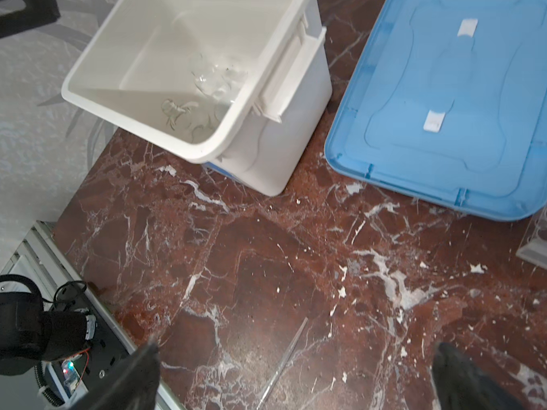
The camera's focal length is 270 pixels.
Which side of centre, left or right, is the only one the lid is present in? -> Right
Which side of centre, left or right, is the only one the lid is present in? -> Right
